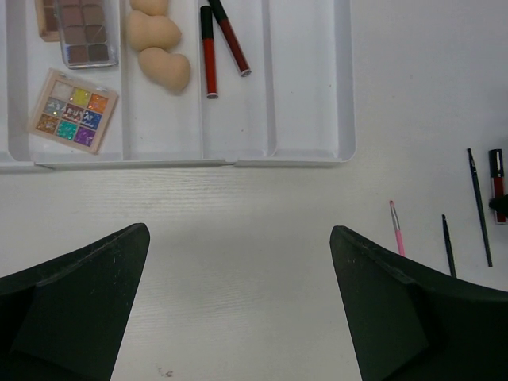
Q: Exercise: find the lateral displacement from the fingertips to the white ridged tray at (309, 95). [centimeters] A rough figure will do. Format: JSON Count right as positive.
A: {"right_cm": 8}
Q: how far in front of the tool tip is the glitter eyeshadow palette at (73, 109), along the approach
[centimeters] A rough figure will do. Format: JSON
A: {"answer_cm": 19}
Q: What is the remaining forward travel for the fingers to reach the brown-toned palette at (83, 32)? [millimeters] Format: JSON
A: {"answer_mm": 253}
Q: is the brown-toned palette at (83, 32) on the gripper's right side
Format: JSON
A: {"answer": false}
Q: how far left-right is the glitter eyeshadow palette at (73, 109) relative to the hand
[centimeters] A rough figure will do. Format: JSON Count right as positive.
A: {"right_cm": -18}
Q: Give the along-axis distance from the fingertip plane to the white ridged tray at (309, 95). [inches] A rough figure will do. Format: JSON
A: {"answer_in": 10}
